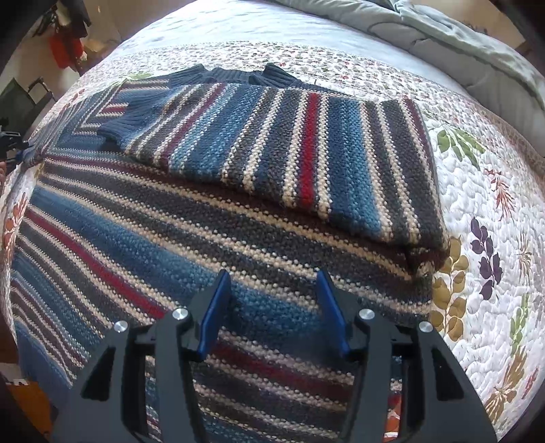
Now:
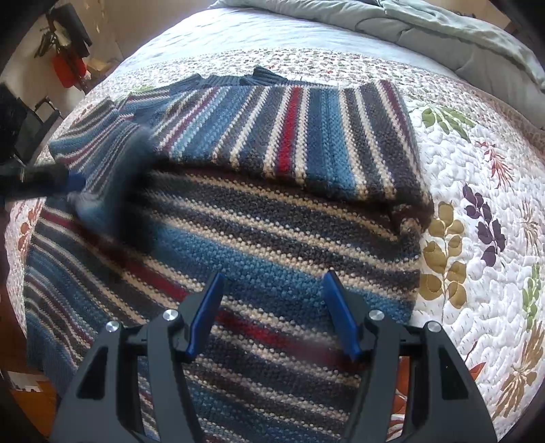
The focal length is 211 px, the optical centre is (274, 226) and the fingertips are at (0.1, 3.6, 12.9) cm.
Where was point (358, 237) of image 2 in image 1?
[377, 279]
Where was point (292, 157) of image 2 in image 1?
[315, 185]
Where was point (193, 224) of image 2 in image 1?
[199, 254]
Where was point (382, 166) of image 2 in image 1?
[408, 206]
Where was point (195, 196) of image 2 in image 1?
[200, 220]
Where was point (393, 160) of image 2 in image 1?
[419, 201]
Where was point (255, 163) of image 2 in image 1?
[274, 189]
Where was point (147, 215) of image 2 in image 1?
[143, 236]
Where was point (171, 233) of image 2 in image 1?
[173, 261]
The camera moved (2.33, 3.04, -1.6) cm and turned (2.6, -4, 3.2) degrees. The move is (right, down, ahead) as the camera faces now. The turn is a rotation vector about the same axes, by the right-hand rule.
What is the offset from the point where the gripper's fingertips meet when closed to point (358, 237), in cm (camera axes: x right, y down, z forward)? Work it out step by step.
In image 1: (377, 279)
Lens distortion: too large to triangulate
Estimated depth ≈ 14.0 cm
Right of the camera ≈ 5.9 cm
Down from the camera ≈ 0.8 cm
Offset = (right, down, depth) − fingertips = (5.9, 0.8, 14.0) − (0.1, 3.6, 12.9) = (5.8, -2.8, 1.1) cm
Between the fingers? no
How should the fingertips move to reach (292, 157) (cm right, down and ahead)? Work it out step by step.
In image 1: (315, 185)
Lens distortion: small
With the camera's turn undone = (315, 185) rotated by (-2.6, 4, -3.2) degrees = (328, 192)
Shift in x = 328 − 292 = 36 px
Pixels from centre = 328 − 274 = 54 px
Depth = (focal length × move right − pixels from centre × move ahead) / shift = (211 × 2.33 − 54 × (-1.6)) / 36 = (491.63 − (-86.4)) / 36 = 578.03 / 36 = 16.1 cm
Right of the camera ≈ 1.5 cm
Down from the camera ≈ -5.5 cm
Offset = (right, down, depth) − fingertips = (1.5, -5.5, 16.1) − (0.1, 3.6, 12.9) = (1.4, -9.1, 3.2) cm
Between the fingers? no
